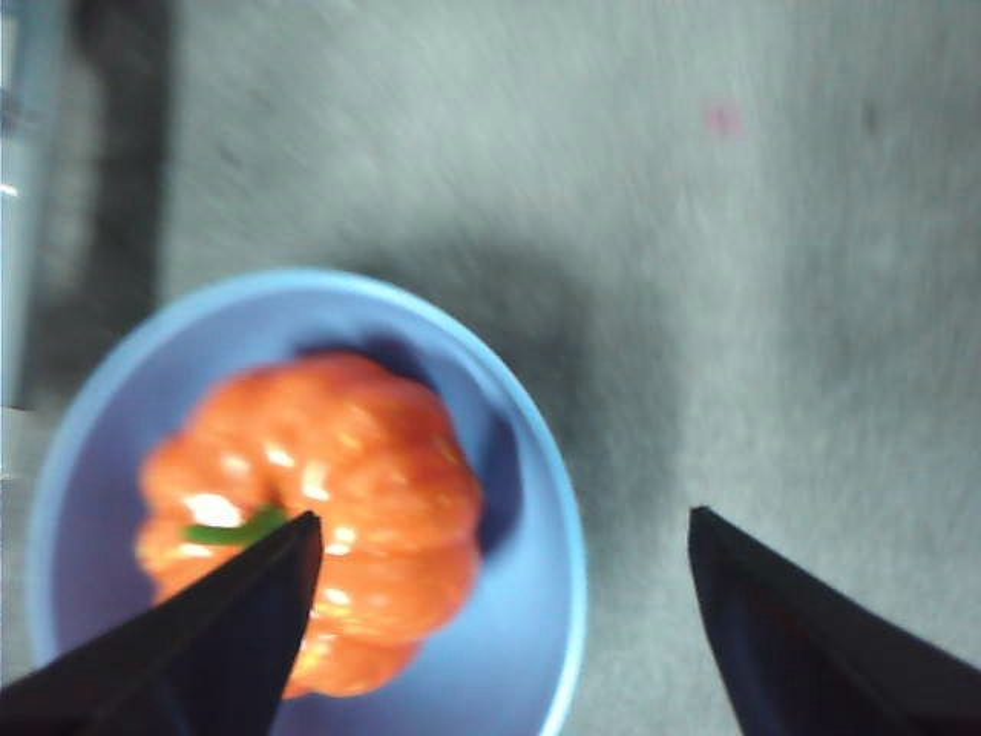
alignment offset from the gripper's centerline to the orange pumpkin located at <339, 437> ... Left 3.6 cm, up 0.4 cm
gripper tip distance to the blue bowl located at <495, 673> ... 7.0 cm
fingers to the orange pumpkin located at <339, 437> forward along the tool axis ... 3.0 cm
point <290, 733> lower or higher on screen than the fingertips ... Lower
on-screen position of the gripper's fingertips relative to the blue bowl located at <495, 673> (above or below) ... Above
